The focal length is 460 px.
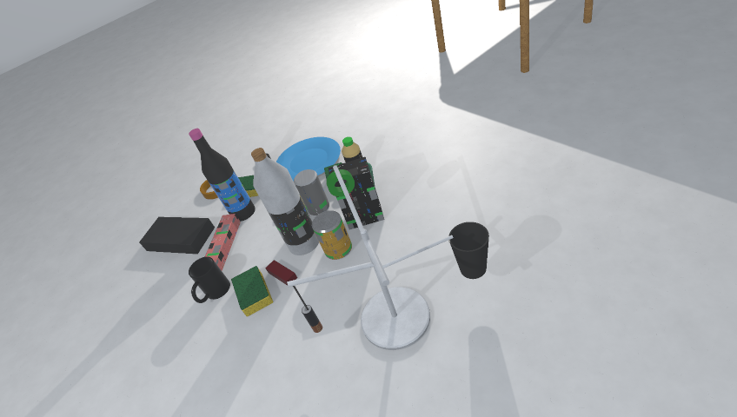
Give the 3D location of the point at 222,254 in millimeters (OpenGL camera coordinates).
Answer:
(-396, -126, -1236)

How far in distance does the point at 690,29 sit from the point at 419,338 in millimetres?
1398

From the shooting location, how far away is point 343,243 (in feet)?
3.69

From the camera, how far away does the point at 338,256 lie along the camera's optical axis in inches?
44.97

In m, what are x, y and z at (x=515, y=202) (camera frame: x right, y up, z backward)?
(0.369, 0.014, -1.144)

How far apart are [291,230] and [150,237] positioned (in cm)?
49.4

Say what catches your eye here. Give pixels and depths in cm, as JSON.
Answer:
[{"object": "mug", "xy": [209, 281], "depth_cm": 111.7}, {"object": "battery", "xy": [312, 319], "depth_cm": 89.5}, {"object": "box", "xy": [177, 234], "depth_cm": 131.7}]

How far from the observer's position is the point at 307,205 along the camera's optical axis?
126.8 cm

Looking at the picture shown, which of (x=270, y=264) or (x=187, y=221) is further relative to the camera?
(x=187, y=221)

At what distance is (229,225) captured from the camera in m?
1.30

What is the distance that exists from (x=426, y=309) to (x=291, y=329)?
1.019 feet

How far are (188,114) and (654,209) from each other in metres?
1.75

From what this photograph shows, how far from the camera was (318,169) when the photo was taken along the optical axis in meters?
1.43

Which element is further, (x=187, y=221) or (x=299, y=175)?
(x=187, y=221)

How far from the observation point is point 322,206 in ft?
4.17

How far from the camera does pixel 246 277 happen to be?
3.732 feet

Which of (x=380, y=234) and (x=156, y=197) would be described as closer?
(x=380, y=234)

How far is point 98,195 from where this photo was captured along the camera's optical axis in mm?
1662
